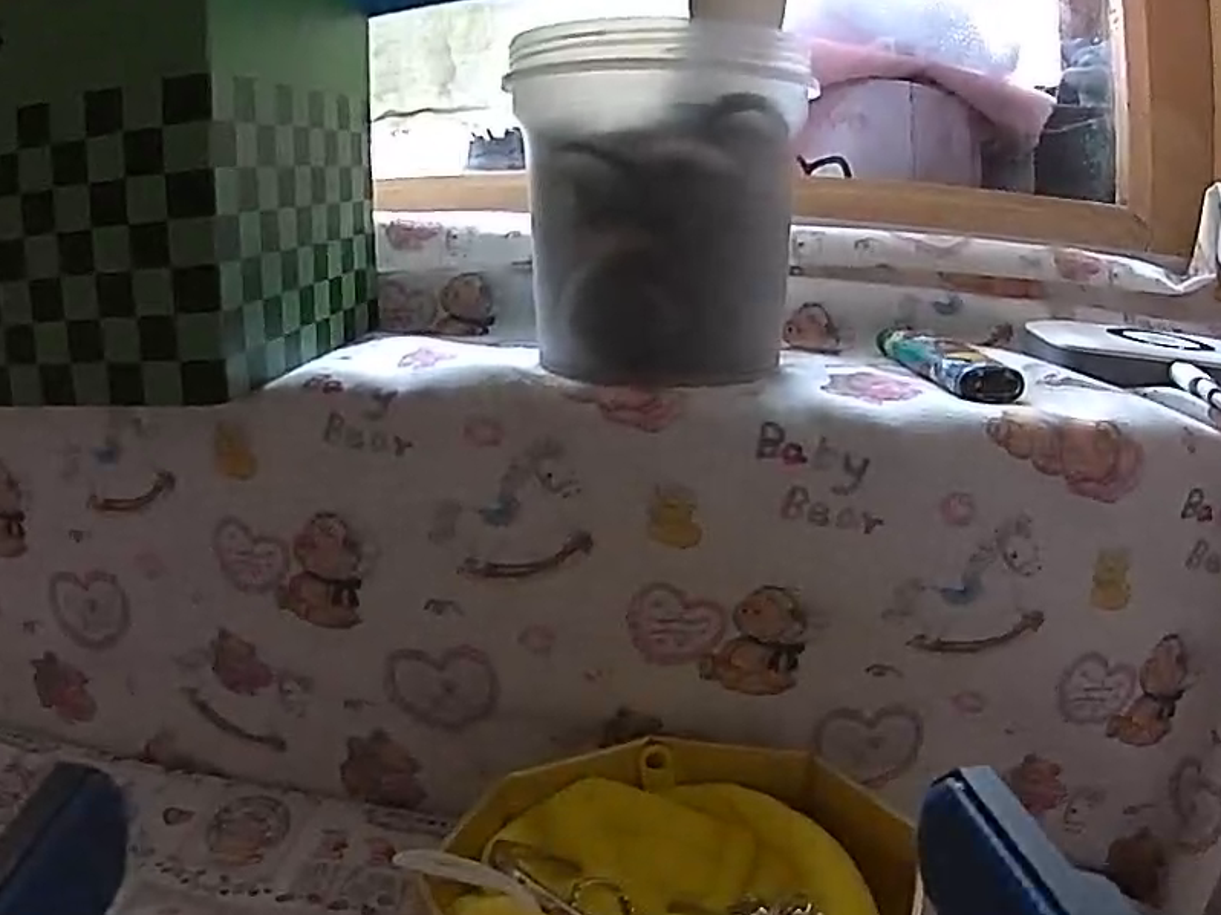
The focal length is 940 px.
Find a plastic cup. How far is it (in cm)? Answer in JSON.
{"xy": [655, 127], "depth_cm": 24.5}
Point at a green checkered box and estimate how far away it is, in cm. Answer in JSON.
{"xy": [103, 182], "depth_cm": 23.6}
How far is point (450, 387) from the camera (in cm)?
26.6
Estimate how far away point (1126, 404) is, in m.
0.23
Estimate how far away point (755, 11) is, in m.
0.25
